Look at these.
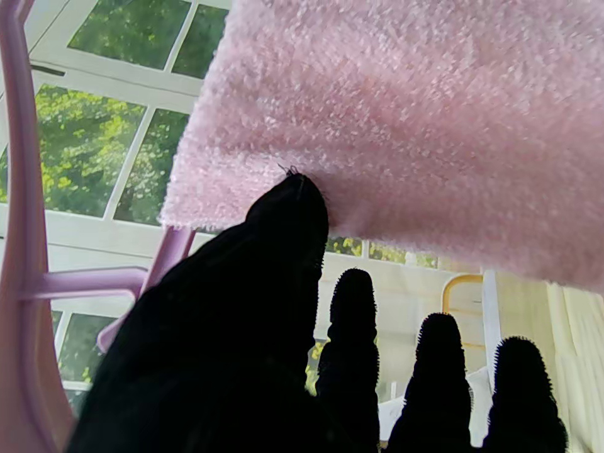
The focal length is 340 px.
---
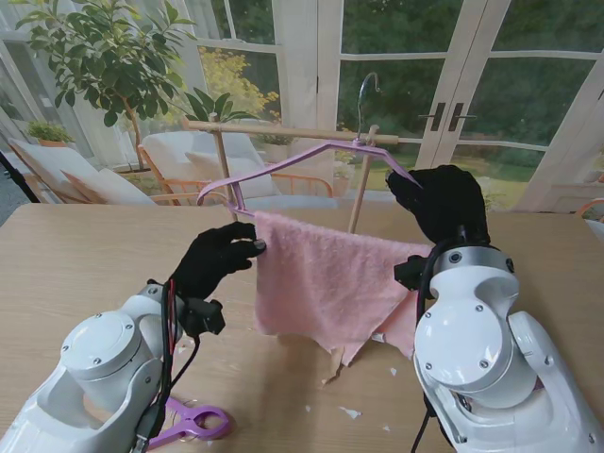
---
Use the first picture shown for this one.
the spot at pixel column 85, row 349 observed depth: 47 centimetres
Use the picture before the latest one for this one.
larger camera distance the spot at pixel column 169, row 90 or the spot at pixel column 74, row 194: The spot at pixel column 169, row 90
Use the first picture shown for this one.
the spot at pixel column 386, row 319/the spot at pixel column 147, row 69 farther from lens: The spot at pixel column 147, row 69
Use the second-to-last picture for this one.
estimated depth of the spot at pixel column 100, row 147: 57 centimetres
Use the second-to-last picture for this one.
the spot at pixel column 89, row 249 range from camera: 50 centimetres
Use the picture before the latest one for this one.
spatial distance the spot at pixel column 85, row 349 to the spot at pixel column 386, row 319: 45 centimetres
